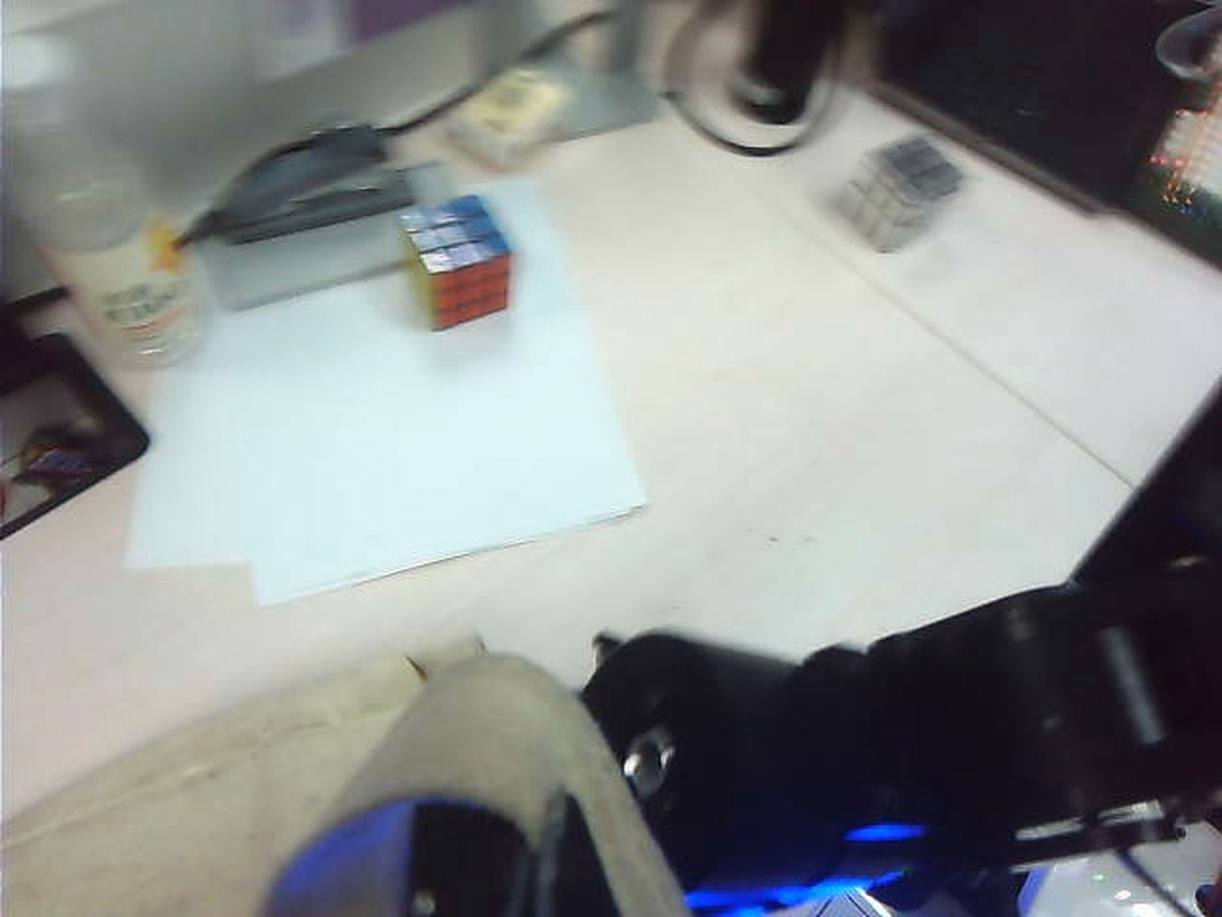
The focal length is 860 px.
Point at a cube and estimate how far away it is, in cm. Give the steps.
Position in the image: (461, 256)
Opposite edges: (441, 204), (478, 317)
Size in the image = √((478 − 441)² + (317 − 204)²) = 119 px
Physical size ≈ 7.8 cm
Depth = focal length × physical size ÷ size in the image = 860 × 7.8 ÷ 119 = 56.4 cm
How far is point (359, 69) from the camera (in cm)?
63.3
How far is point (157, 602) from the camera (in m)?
0.49
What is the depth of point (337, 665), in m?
0.49
